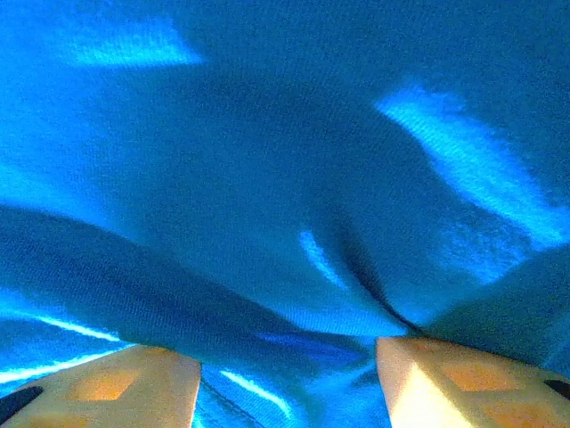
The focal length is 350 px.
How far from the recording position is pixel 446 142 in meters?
0.06

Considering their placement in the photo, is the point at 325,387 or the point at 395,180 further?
the point at 325,387

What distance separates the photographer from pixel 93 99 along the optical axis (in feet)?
0.21

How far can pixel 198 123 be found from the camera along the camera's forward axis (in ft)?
0.22

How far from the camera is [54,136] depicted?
0.226 feet

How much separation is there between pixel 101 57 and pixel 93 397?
63mm

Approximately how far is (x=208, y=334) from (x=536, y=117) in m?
0.08

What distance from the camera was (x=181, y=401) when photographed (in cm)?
7.6

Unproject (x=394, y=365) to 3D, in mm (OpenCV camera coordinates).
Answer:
(25, 36, 82)

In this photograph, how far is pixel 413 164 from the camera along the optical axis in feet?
0.22

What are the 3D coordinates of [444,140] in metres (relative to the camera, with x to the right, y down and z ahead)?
(0.028, -0.013, 0.062)

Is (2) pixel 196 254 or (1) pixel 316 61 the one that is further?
(2) pixel 196 254

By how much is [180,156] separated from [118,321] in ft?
0.14

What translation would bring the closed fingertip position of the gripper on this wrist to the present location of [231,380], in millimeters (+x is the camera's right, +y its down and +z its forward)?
(-17, 10, 1)

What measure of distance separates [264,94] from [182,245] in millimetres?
39

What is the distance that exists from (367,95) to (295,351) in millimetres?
66

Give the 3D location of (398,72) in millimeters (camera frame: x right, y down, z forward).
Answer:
(19, -24, 58)

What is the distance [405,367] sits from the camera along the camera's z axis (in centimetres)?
7.5

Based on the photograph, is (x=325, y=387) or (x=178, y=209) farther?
(x=325, y=387)

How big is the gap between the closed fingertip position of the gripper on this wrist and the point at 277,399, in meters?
0.02

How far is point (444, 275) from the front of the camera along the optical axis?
74 millimetres

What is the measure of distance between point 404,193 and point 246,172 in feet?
0.10

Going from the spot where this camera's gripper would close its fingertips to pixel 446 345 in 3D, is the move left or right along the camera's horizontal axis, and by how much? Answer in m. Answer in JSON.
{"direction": "right", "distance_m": 0.035}

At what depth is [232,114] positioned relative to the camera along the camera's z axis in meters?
0.06
